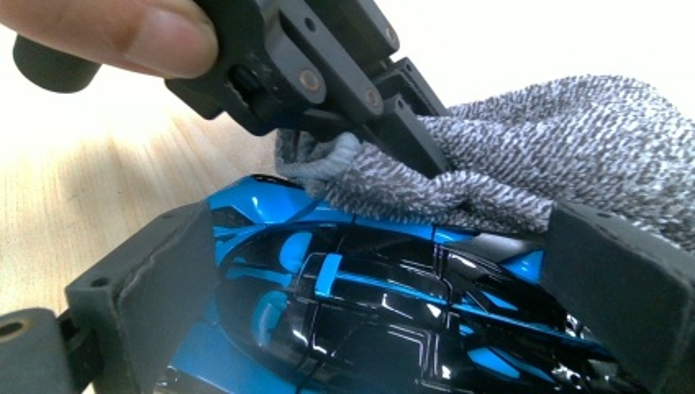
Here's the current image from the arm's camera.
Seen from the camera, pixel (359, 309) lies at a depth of 8.1 centimetres.
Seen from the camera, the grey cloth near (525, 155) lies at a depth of 10.5 centimetres.
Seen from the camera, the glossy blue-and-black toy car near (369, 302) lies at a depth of 8.1 centimetres.
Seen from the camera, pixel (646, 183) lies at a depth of 9.6 centimetres.
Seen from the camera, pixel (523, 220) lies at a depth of 10.2 centimetres.
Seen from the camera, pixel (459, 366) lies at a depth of 7.6 centimetres.
